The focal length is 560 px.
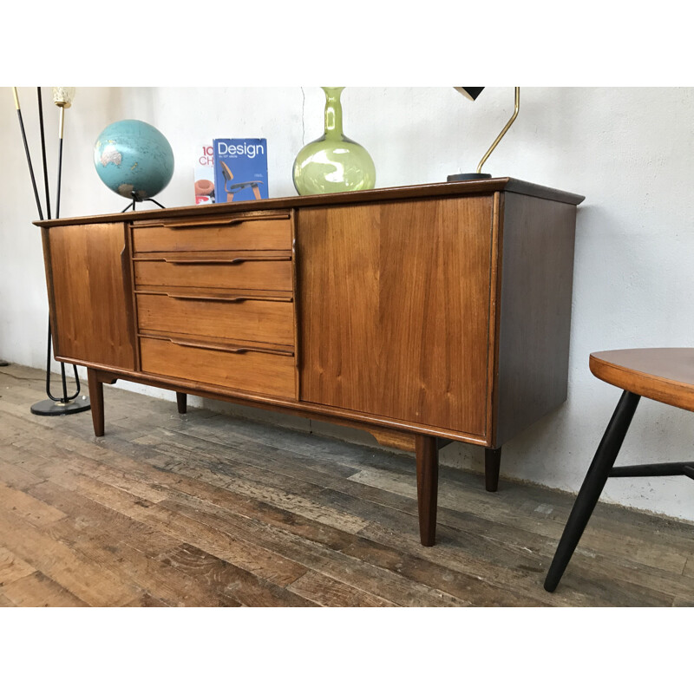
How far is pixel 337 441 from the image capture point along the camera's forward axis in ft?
6.61

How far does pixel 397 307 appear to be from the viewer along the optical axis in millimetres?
1222

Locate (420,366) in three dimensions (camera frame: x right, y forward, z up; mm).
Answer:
(158, 1211, -42)

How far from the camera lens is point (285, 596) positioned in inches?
42.7

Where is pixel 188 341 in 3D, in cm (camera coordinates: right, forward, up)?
(-47, 167, 2)

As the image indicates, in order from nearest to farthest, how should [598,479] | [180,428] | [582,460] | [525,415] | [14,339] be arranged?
[598,479] → [525,415] → [582,460] → [180,428] → [14,339]

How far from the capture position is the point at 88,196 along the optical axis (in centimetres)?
289

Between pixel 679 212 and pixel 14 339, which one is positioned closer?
pixel 679 212

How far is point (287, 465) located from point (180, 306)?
0.60m

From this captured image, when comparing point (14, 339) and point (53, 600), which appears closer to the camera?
point (53, 600)

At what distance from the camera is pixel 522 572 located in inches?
45.9

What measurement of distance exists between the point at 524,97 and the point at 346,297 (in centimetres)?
79

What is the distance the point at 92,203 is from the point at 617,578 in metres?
2.81

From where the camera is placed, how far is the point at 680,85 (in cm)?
130

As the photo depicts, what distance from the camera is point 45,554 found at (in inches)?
49.4

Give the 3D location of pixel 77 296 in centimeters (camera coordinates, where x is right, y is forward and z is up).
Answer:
(-96, 201, 18)

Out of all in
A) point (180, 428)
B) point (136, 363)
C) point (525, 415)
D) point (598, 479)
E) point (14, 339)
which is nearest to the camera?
point (598, 479)

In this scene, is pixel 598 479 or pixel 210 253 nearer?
pixel 598 479

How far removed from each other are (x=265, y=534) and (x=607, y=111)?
1.35 m

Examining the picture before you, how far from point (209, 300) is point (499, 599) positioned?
1.05 metres

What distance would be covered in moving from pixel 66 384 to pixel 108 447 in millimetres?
955

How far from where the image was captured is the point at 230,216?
4.88 ft

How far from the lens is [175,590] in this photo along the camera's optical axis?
1.11 m
